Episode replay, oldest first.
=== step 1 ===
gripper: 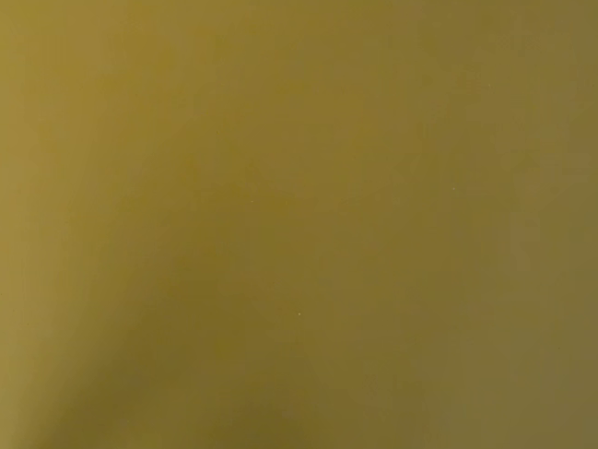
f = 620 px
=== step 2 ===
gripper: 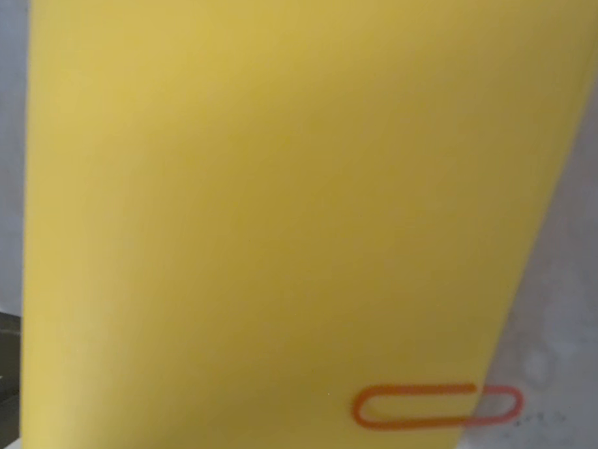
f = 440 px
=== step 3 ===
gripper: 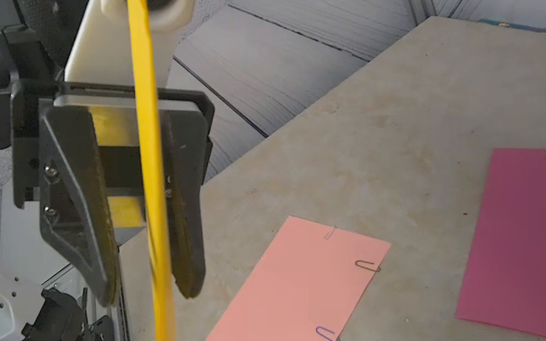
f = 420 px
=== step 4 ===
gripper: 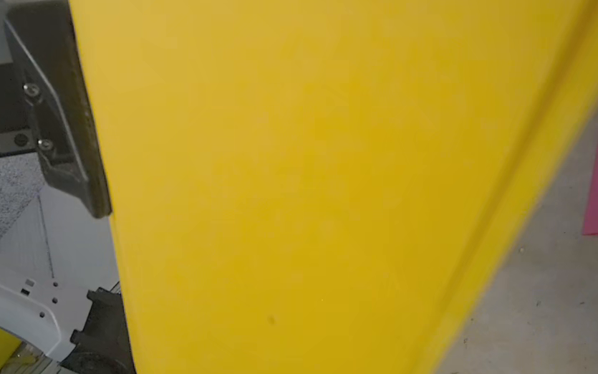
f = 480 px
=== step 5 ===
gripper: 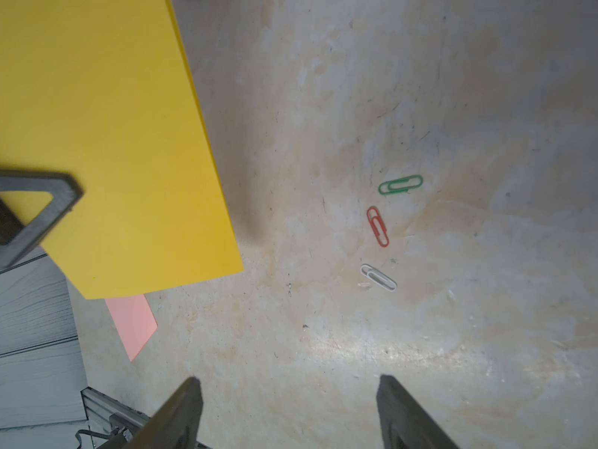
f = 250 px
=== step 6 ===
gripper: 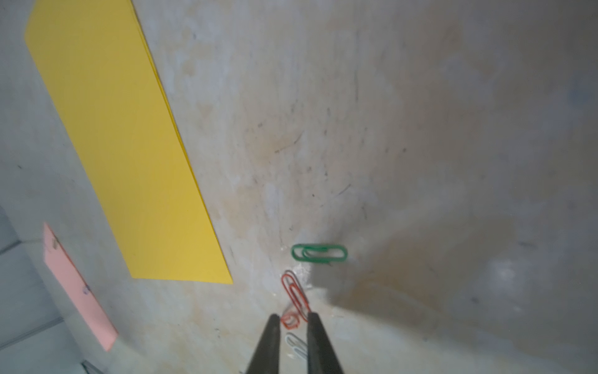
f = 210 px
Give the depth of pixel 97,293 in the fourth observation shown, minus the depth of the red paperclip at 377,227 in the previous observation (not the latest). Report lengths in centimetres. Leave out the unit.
28.8

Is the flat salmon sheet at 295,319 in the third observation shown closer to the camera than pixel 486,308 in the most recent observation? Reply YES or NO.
NO

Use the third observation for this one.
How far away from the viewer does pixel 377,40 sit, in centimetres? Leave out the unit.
80.9

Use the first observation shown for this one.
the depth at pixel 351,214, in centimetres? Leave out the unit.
7.9

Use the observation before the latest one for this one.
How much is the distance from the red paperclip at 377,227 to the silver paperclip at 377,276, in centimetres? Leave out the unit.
3.4

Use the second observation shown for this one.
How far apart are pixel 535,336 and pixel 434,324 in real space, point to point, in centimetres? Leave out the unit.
1.6

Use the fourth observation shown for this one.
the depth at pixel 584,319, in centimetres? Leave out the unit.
34.0

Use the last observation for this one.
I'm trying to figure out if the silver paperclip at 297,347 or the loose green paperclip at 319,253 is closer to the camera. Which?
loose green paperclip

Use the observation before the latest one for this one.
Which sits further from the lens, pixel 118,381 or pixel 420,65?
pixel 118,381

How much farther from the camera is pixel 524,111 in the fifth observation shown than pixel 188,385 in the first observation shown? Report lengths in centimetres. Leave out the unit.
5.2

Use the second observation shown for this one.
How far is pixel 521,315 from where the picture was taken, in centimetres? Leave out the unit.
7.6

